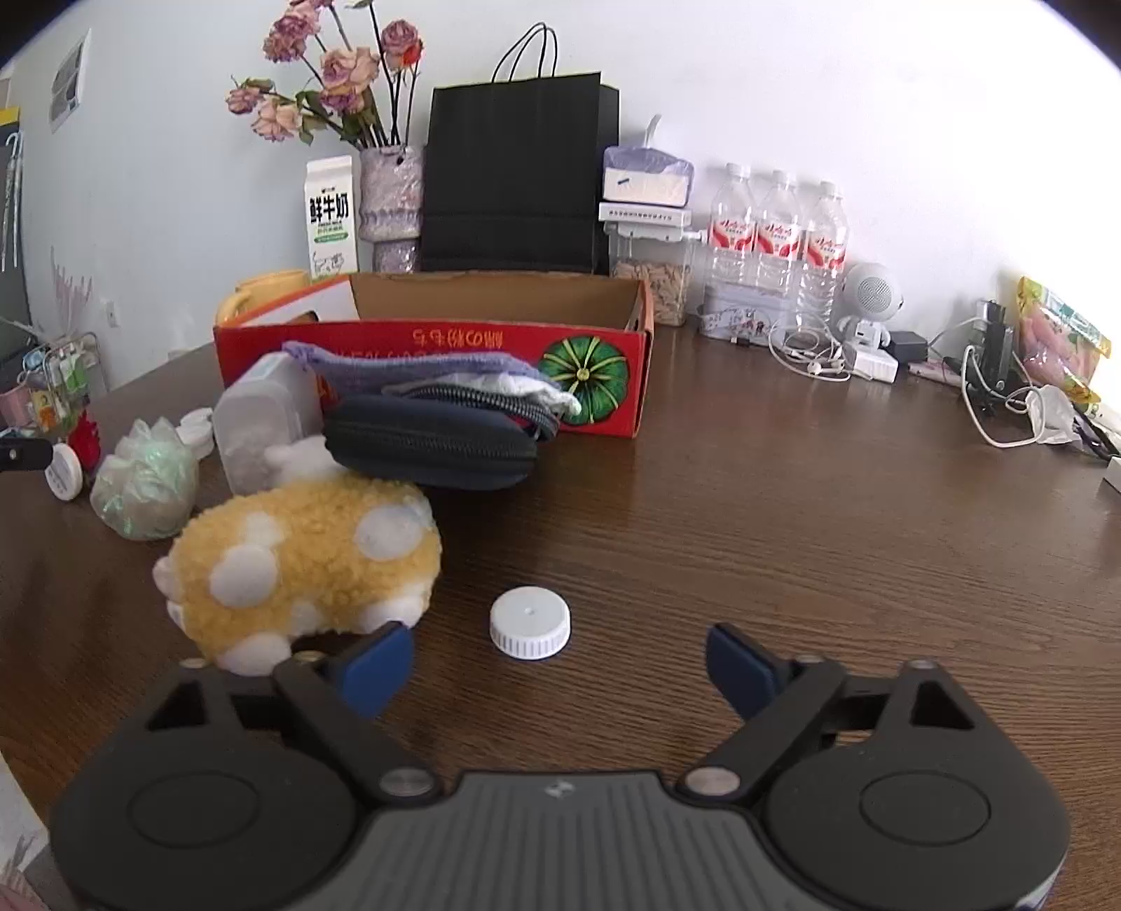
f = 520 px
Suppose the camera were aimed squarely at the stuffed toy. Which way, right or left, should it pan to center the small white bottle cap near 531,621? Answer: Right.
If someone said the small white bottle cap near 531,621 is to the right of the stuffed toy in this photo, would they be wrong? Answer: No.
